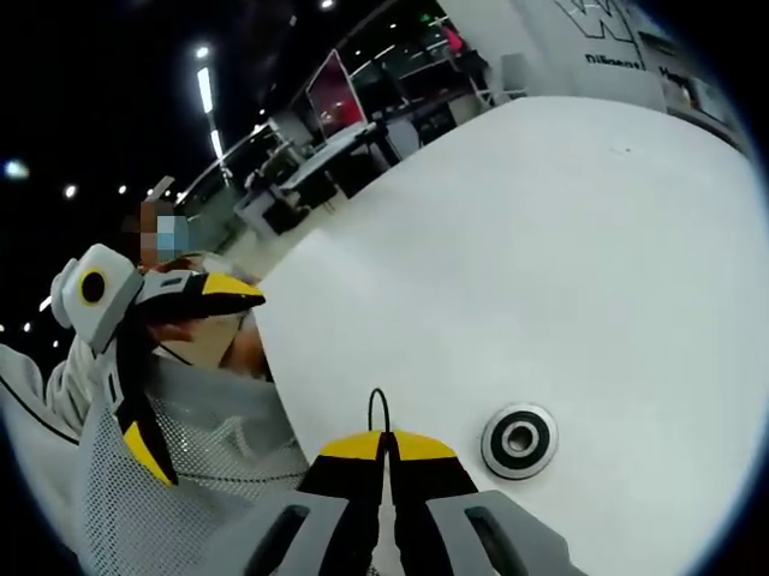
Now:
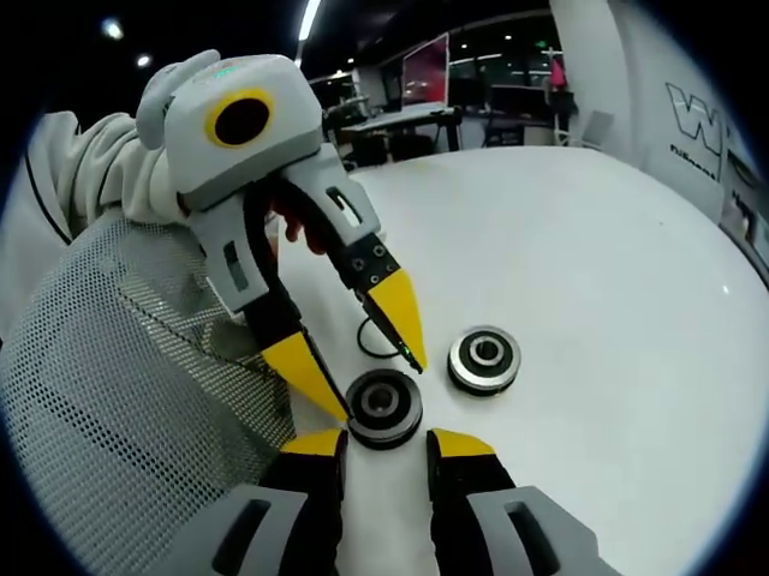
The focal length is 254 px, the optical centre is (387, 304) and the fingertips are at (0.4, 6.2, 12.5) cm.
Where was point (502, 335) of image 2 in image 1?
[533, 412]
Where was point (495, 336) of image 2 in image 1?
[526, 418]
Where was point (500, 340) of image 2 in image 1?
[532, 421]
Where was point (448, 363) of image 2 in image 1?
[483, 460]
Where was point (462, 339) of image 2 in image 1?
[491, 431]
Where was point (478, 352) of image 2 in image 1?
[511, 443]
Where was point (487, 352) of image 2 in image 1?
[520, 441]
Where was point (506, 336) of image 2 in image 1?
[537, 411]
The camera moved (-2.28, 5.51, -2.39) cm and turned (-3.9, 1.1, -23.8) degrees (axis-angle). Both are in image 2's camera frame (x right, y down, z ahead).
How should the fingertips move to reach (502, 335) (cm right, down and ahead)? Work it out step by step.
Same point in image 1: (533, 412)
Lens distortion: too large to triangulate
Depth by eye ≈ 13.7 cm
Right of the camera ≈ 6.7 cm
Down from the camera ≈ 1.8 cm
From the fingertips = (right, down, depth) − fingertips = (6.7, 1.8, 13.7) − (0.4, 6.2, 12.5) = (6.3, -4.4, 1.2) cm
Between the fingers? no
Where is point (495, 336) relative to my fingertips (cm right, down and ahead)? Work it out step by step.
Same point in image 1: (526, 418)
Lens distortion: too large to triangulate
Depth by eye ≈ 13.7 cm
Right of the camera ≈ 6.2 cm
Down from the camera ≈ 1.9 cm
From the fingertips = (right, down, depth) − fingertips = (6.2, 1.9, 13.7) − (0.4, 6.2, 12.5) = (5.8, -4.3, 1.2) cm
Between the fingers? no
